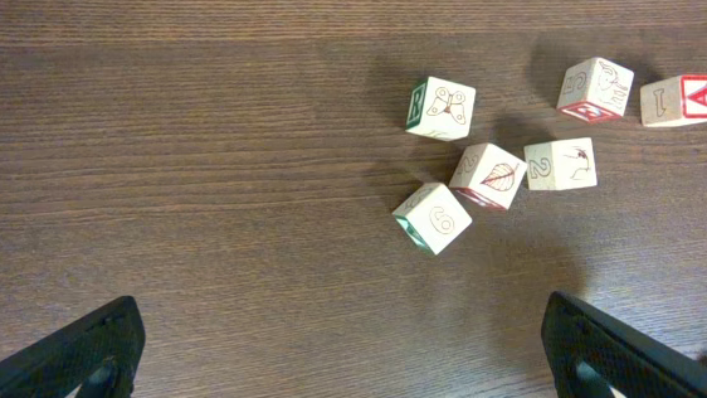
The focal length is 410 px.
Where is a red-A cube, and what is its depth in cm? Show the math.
Location: (681, 98)
Opposite edges: (680, 76), (680, 125)
Span in pixels = 125 - 76 = 49 px
Real span: about 3.3 cm
Distance from the camera = focal length * real span / span in pixels = 410 * 3.3 / 49 = 27.6 cm
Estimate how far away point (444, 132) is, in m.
0.244
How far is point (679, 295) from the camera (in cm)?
29.7
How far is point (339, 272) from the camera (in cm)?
25.7
